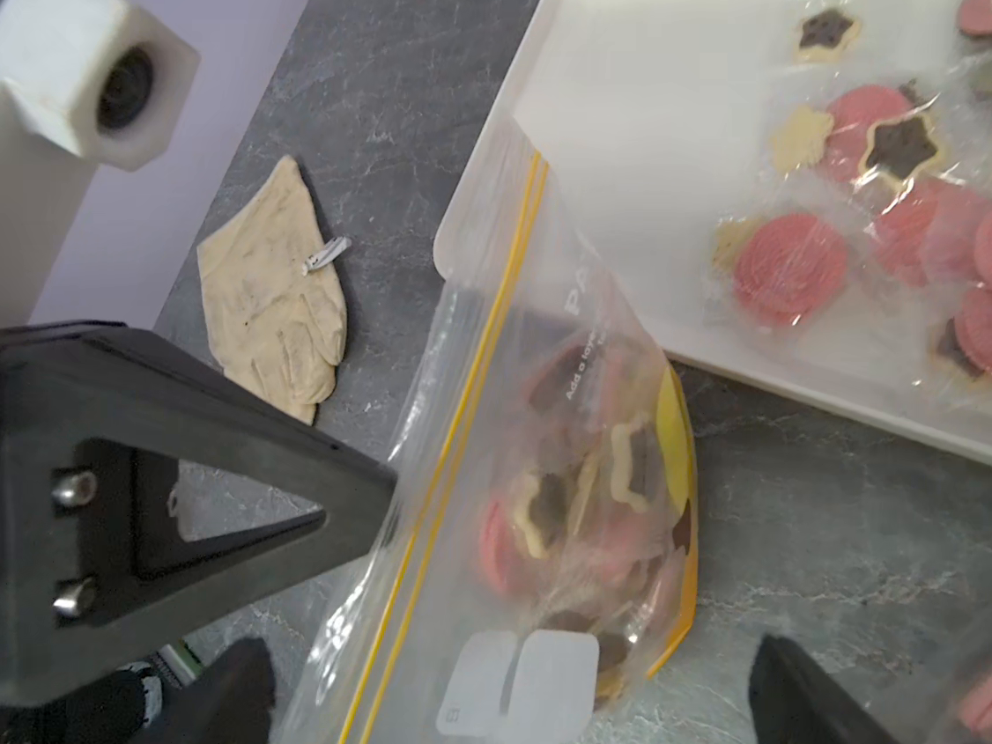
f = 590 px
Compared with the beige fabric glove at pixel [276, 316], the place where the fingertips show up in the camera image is lower.
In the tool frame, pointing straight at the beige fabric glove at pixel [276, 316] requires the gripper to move down.
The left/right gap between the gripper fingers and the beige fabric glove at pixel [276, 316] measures 18.4 centimeters to the left.
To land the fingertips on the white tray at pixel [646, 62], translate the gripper 8.4 centimeters to the right, 6.7 centimeters up and 33.8 centimeters forward.
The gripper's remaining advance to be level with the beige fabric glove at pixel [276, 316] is 36.1 centimeters.
